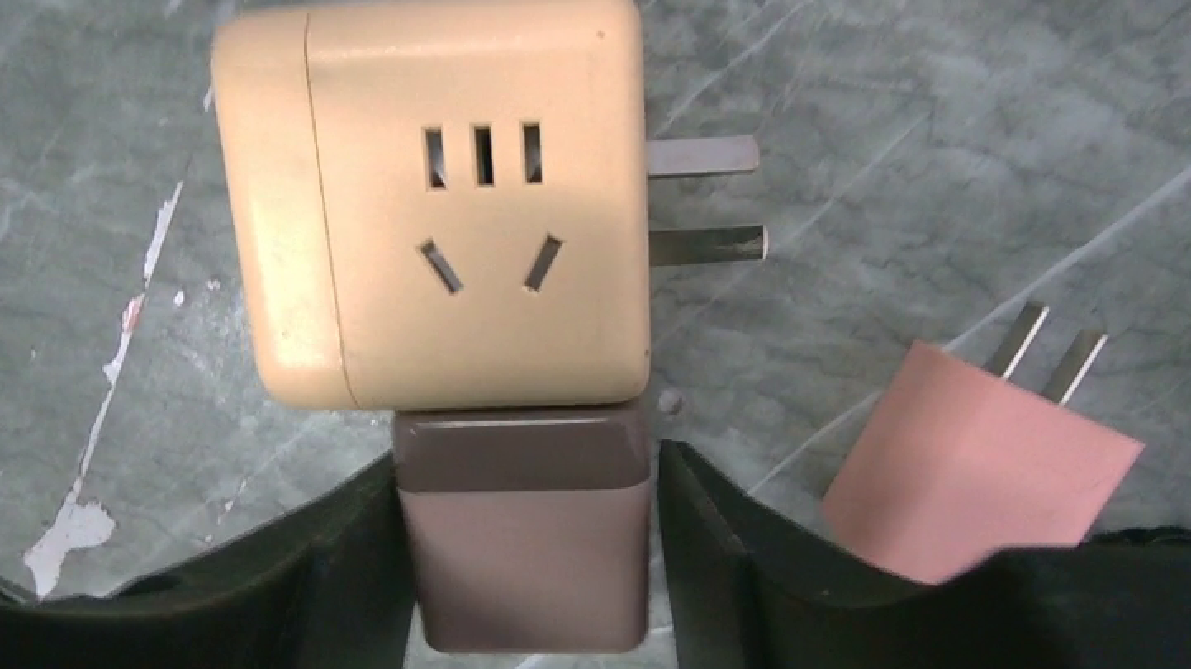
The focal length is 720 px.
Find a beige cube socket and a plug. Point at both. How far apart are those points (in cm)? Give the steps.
Beige cube socket: pixel (431, 118), depth ≈ 9.0 cm
Plug: pixel (982, 473), depth ≈ 13.0 cm
Difference in the image plane ≈ 10.6 cm
Depth difference = 13.0 - 9.0 = 4.0 cm
Total distance = sqrt(difference in the image plane^2 + depth difference^2) = sqrt(10.6^2 + 4.0^2) = 11.3 cm
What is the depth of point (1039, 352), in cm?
15.1
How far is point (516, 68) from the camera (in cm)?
8.8
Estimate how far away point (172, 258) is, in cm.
15.7
